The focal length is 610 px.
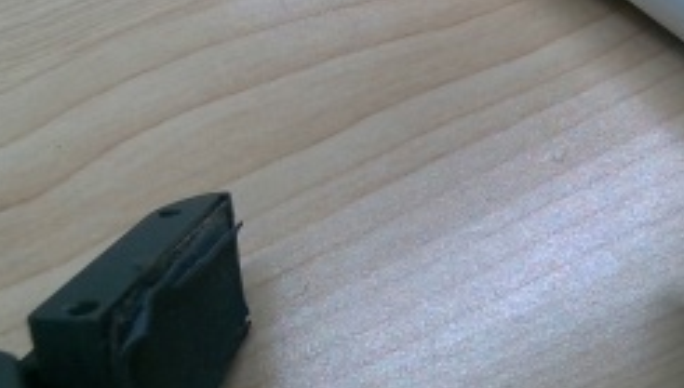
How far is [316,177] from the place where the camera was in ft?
0.387

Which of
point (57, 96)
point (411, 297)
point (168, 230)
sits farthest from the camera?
point (57, 96)

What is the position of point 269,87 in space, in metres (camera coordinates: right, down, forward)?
(-0.014, -0.022, 0.129)

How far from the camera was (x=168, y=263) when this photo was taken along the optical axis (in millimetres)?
77

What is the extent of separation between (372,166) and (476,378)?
4.5 cm

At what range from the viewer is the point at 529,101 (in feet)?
0.398

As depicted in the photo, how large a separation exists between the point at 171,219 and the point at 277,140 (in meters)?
0.041

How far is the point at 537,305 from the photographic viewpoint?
0.330ft

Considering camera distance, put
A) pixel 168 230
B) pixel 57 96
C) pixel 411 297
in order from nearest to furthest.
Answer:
pixel 168 230
pixel 411 297
pixel 57 96

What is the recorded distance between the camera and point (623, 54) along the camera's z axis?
4.90 inches

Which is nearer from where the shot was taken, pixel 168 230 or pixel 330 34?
pixel 168 230

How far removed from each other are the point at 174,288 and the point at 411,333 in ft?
0.139

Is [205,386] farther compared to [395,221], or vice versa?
[395,221]

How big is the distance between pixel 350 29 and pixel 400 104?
23 millimetres

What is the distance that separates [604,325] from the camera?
0.097m

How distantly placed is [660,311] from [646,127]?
0.039 meters

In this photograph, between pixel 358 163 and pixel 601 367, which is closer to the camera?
pixel 601 367

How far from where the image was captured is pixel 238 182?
0.392 feet

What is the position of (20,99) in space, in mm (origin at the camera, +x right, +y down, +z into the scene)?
(-64, -19, 135)

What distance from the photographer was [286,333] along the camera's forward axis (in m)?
0.104

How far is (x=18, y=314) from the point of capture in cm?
11.2

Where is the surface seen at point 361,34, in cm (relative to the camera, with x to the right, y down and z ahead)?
(0.5, -3.4, 13.4)

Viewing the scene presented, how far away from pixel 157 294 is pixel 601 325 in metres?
0.071
